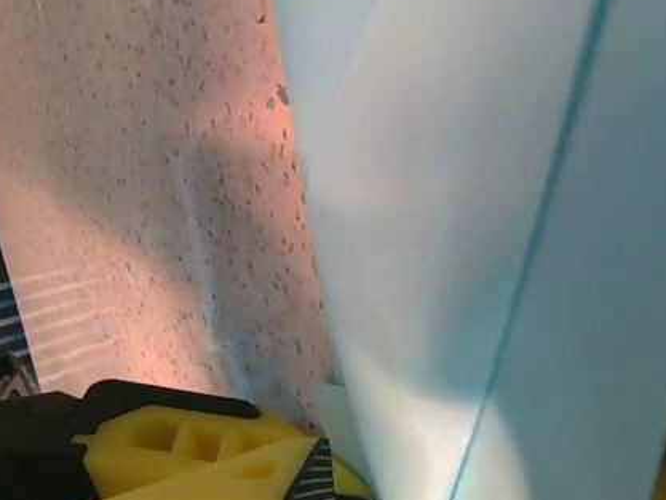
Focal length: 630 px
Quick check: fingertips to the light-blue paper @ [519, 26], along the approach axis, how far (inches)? 0.5 inches.
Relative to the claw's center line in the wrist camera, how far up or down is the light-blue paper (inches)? 2.4 inches up.
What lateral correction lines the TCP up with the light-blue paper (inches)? 0.4 inches right.
